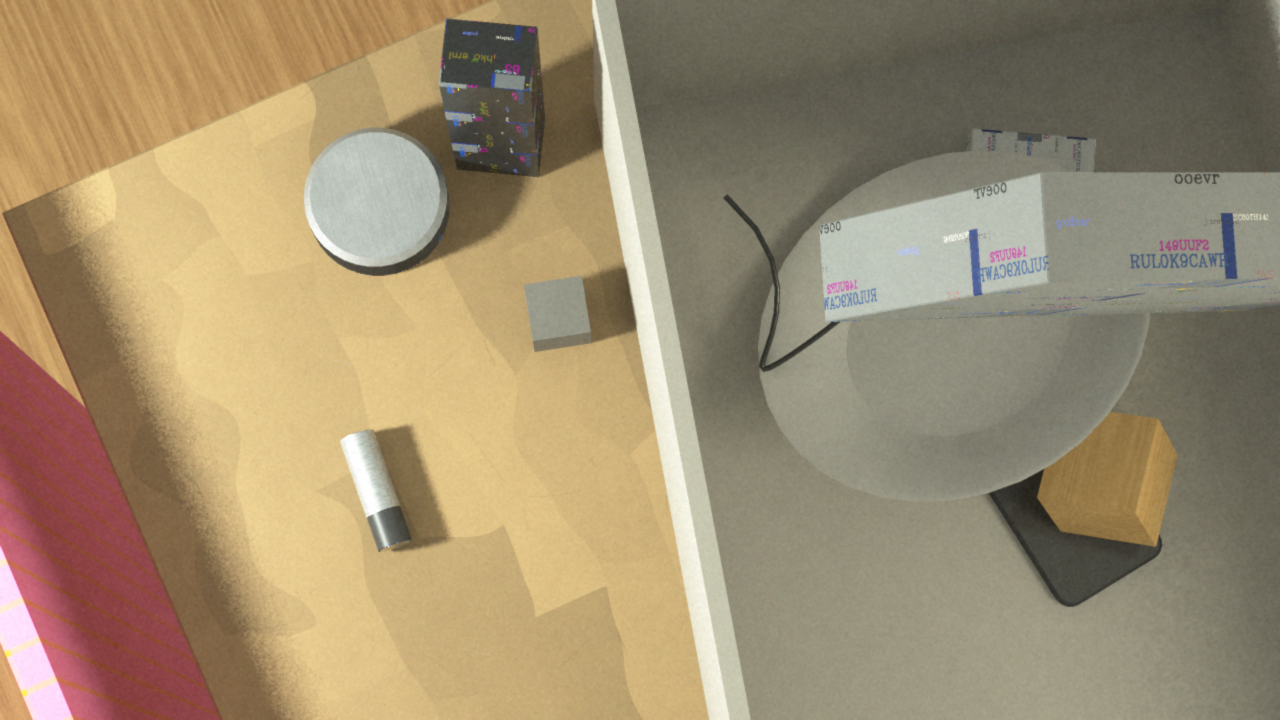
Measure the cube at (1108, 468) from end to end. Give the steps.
Physical size ≈ 7.5 cm
Endpoints: (1097, 536), (1118, 413)
Size in pixels = sqrt((1118 - 1097)^2 + (536 - 413)^2) = 125 px
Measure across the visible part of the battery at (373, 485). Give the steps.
Physical size ≈ 7.2 cm
Endpoints: (355, 432), (395, 547)
Size in pixels = sqrt((395 - 355)^2 + (547 - 432)^2) = 122 px
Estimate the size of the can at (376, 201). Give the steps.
Physical size ≈ 8.8 cm
Endpoints: (352, 132), (402, 271)
Size in pixels = sqrt((402 - 352)^2 + (271 - 132)^2) = 148 px
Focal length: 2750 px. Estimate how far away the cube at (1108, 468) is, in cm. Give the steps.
Distance from the camera = focal length * physical size / size in pixels = 2750 * 7.5 / 125 = 165.0 cm
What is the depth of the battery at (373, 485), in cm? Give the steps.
Distance from the camera = focal length * physical size / size in pixels = 2750 * 7.2 / 122 = 162.3 cm
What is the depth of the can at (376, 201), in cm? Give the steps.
Distance from the camera = focal length * physical size / size in pixels = 2750 * 8.8 / 148 = 163.5 cm
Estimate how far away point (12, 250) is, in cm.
235.8
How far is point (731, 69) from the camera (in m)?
1.63
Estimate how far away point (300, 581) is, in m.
1.62
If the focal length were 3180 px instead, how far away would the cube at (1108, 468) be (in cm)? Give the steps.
Distance from the camera = focal length * physical size / size in pixels = 3180 * 7.5 / 125 = 190.8 cm
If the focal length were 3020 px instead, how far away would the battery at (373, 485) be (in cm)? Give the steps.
Distance from the camera = focal length * physical size / size in pixels = 3020 * 7.2 / 122 = 178.2 cm
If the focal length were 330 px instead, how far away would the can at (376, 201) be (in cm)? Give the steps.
Distance from the camera = focal length * physical size / size in pixels = 330 * 8.8 / 148 = 19.6 cm
